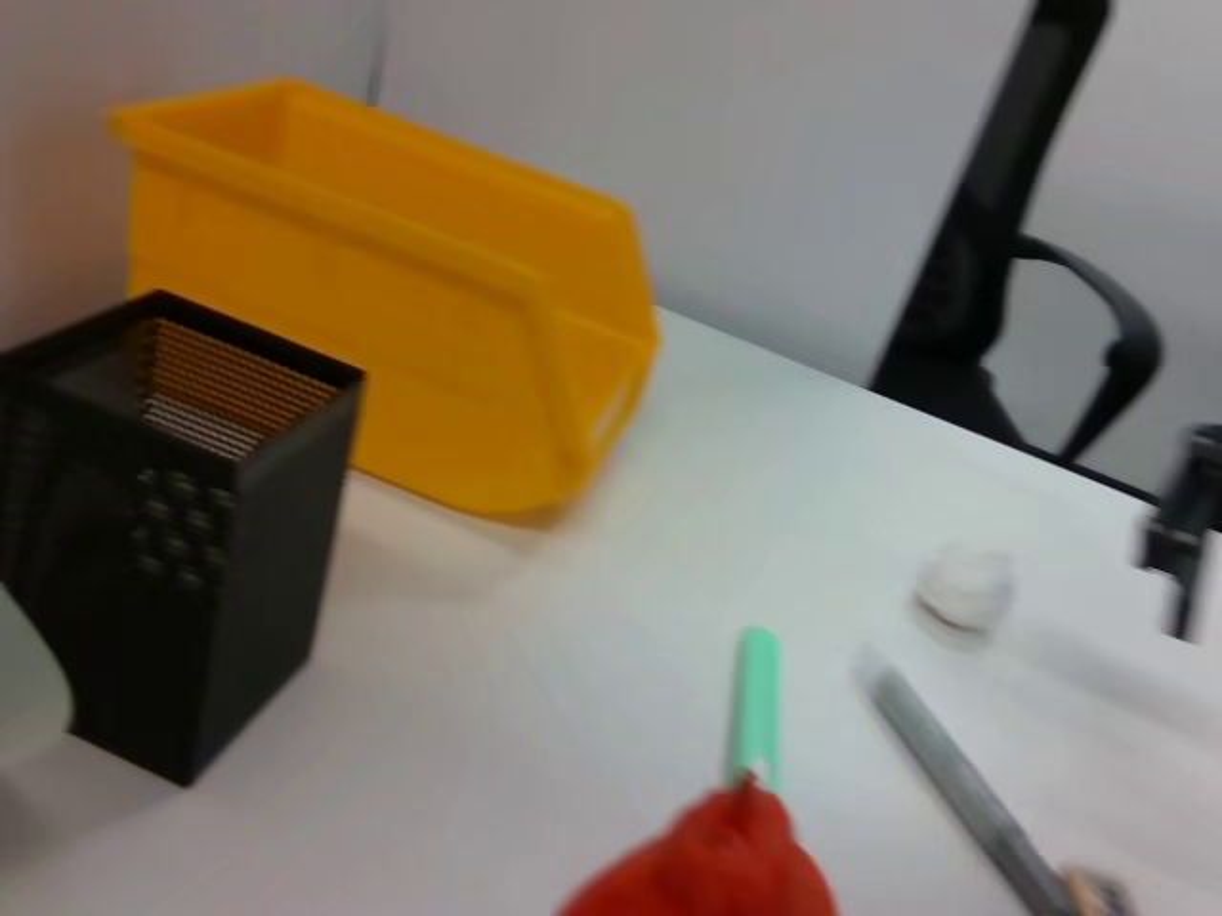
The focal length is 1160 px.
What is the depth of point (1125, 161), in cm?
235.9
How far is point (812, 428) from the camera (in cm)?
69.7
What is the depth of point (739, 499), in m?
0.589
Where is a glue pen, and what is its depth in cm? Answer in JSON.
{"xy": [955, 783], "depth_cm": 42.1}
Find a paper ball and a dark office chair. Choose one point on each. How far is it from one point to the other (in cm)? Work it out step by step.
Paper ball: pixel (965, 586), depth ≈ 52.7 cm
Dark office chair: pixel (965, 281), depth ≈ 177.1 cm
Gap in the image plane ≈ 51.2 cm
Depth gap = 177.1 − 52.7 = 124.4 cm
Distance = √(gap in the image plane² + depth gap²) = √(51.2² + 124.4²) = 134.5 cm
